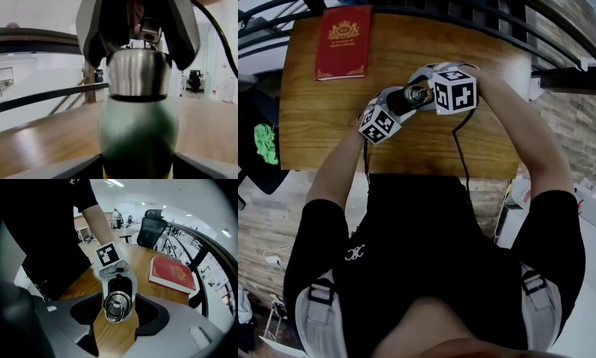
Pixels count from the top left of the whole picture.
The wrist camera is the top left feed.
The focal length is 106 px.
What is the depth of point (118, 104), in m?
0.08
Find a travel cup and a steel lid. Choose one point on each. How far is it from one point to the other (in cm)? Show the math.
Travel cup: pixel (137, 130), depth ≈ 7.3 cm
Steel lid: pixel (137, 74), depth ≈ 7.1 cm
Difference across the image ≈ 3.8 cm
Depth difference = 7.3 - 7.1 = 0.2 cm
Straight-line distance = sqrt(difference across the image^2 + depth difference^2) = sqrt(3.8^2 + 0.2^2) = 3.8 cm
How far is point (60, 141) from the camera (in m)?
0.17
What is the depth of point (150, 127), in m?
0.07
